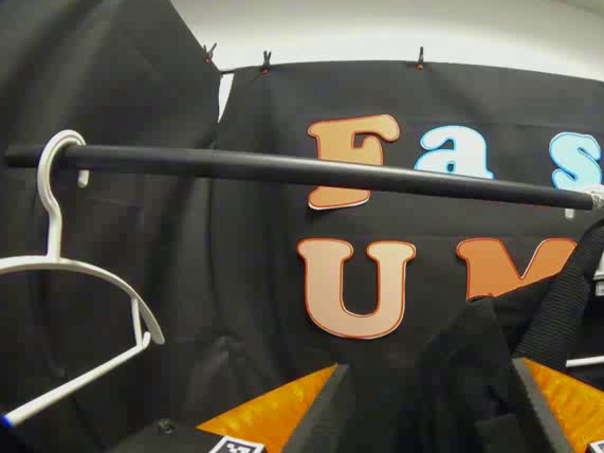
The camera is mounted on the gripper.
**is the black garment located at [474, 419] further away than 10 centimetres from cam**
Yes.

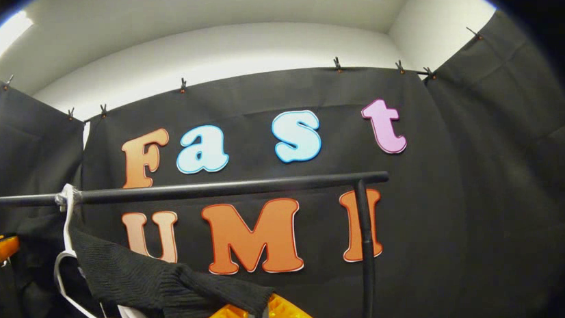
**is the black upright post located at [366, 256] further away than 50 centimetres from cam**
No.

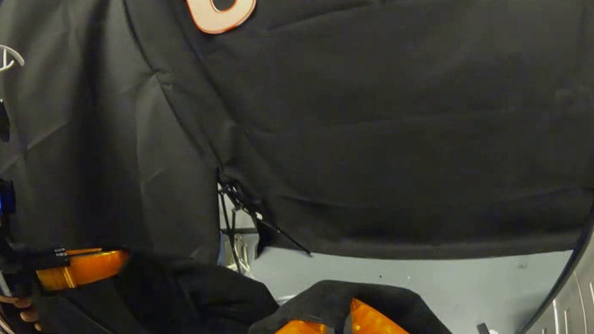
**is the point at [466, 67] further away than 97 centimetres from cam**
No.

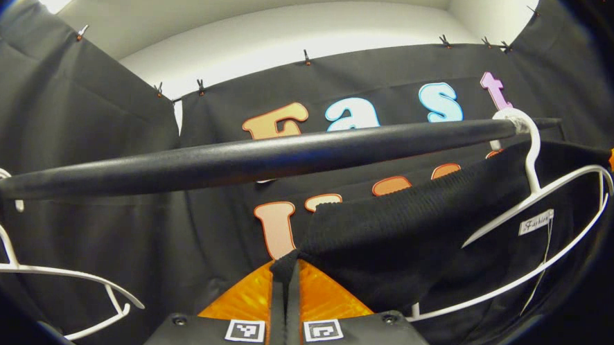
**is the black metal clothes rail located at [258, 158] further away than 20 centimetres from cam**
No.

